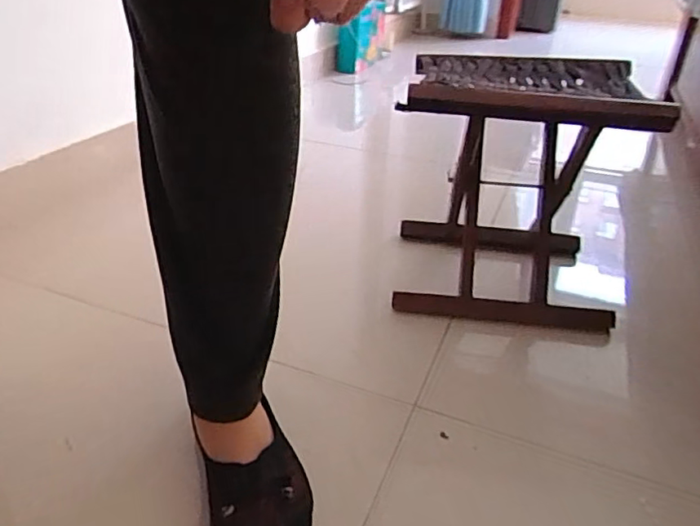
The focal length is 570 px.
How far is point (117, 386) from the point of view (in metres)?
0.851

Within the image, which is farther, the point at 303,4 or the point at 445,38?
the point at 445,38

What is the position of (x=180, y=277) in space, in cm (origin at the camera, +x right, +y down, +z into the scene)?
(-15.0, 1.3, 50.4)

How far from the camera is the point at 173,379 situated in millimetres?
857

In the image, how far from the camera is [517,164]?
2.287 m

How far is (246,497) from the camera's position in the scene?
0.500 meters

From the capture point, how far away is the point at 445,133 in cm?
237.5

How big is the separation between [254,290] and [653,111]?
605mm

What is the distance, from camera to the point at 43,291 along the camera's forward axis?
91.6cm

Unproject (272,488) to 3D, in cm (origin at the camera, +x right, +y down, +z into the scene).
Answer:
(-6.9, 20.1, 51.6)

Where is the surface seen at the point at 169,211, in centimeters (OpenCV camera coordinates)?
(-15.7, -4.4, 49.2)

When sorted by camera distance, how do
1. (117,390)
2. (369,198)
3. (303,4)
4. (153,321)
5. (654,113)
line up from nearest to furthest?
(303,4) → (654,113) → (117,390) → (153,321) → (369,198)

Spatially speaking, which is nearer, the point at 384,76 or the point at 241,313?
the point at 241,313

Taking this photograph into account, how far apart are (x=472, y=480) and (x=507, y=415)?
0.239 meters

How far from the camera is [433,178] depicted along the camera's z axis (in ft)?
8.094

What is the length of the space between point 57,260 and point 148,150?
1.883 feet

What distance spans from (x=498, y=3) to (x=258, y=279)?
2.199m

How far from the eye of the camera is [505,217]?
3.544ft

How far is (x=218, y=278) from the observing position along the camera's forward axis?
49.5cm

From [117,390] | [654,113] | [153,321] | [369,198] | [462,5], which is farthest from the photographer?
[369,198]

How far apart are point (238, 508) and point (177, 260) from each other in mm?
220

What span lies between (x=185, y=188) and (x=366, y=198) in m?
2.238

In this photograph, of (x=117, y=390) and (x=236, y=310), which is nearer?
(x=236, y=310)
